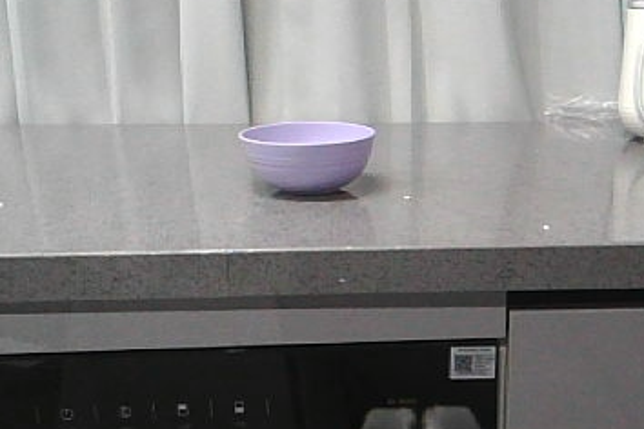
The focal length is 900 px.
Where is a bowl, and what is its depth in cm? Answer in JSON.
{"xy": [299, 155], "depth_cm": 83.5}
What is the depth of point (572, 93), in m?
1.349
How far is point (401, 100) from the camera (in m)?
1.327
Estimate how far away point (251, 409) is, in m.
0.772
